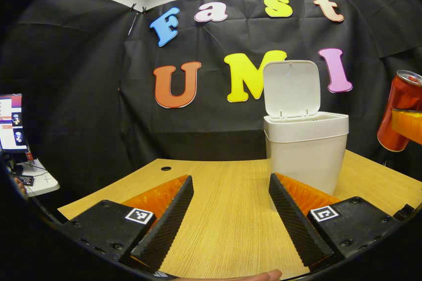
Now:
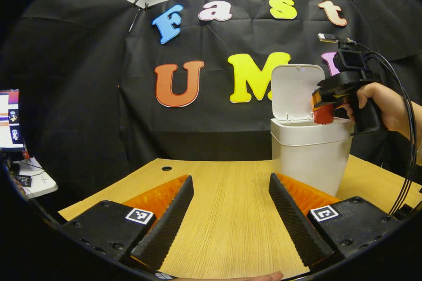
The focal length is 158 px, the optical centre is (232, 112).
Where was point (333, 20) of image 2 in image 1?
[329, 16]
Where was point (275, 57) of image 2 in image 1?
[271, 55]
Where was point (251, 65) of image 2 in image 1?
[248, 64]
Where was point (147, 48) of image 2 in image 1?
[146, 51]
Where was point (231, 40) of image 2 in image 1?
[227, 40]
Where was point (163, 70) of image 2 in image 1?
[162, 72]
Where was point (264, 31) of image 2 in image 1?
[259, 30]
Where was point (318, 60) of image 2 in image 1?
[315, 56]
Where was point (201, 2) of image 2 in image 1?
[197, 4]
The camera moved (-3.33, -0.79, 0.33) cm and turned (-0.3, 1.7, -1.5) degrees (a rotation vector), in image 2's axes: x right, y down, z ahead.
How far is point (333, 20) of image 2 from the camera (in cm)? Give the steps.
Match in image 1: (329, 16)
Lens distortion: too large to triangulate
Estimated depth ≈ 68.8 cm
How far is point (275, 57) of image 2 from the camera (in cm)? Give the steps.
Match in image 1: (271, 55)
Lens distortion: too large to triangulate
Estimated depth ≈ 75.4 cm
